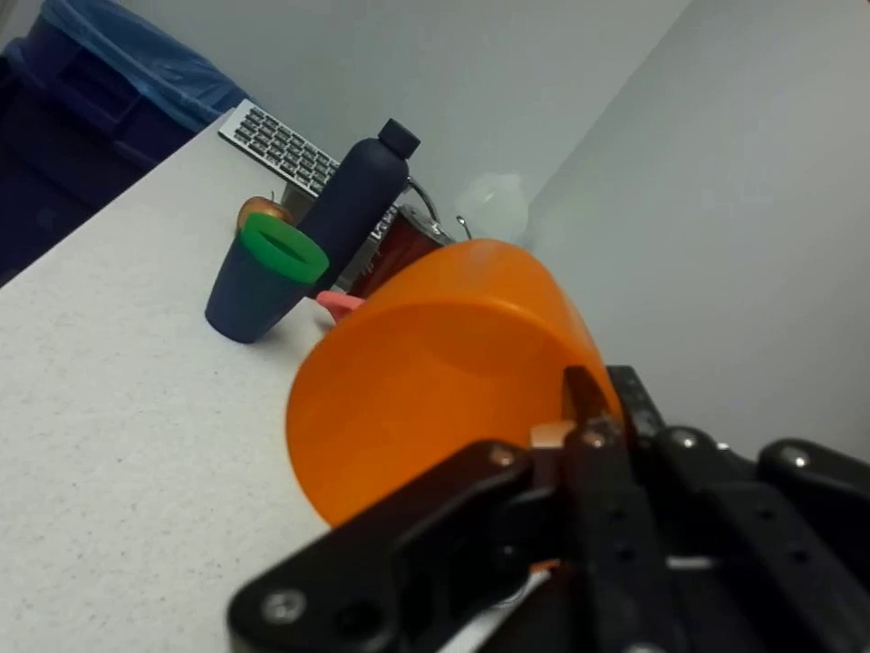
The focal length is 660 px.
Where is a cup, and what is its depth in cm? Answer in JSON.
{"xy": [273, 266], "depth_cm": 53.9}
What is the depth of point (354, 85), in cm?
157.1
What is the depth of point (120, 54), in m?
1.25
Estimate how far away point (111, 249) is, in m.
0.55
